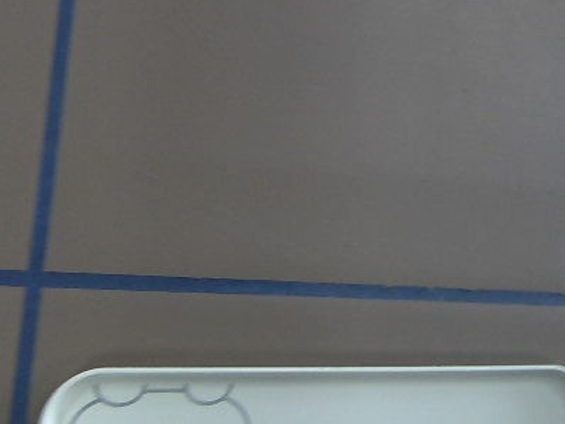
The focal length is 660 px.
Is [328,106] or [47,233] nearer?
[47,233]

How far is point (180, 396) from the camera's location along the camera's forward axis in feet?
1.39

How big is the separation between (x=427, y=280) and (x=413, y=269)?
1.4 cm

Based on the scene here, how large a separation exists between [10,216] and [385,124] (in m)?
0.26

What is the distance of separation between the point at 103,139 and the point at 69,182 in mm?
35

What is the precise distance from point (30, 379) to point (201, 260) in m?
0.13

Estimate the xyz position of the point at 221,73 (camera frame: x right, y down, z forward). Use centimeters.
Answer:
(-4.2, -9.5, 45.3)

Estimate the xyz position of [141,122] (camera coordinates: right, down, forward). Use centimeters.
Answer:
(-9.3, -5.9, 43.6)

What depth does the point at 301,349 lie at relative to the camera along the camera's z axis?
0.45m

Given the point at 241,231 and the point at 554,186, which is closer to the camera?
the point at 241,231

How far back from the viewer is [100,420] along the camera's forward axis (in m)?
0.41

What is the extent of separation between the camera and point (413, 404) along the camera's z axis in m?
0.46

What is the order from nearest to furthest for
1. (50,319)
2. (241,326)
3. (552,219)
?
(50,319), (241,326), (552,219)

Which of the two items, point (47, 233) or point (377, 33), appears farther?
point (377, 33)

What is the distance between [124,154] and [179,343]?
0.13m

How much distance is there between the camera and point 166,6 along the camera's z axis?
447 millimetres

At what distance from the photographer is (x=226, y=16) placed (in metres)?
0.46

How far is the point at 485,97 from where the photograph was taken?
503mm

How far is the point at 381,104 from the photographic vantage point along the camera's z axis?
48.1cm

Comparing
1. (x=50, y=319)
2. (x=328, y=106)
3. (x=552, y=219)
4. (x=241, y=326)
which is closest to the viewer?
(x=50, y=319)

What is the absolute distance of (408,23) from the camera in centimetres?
49.3

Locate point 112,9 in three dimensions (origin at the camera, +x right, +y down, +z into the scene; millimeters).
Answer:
(-114, -135, 437)

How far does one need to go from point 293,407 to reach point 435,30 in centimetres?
29.2
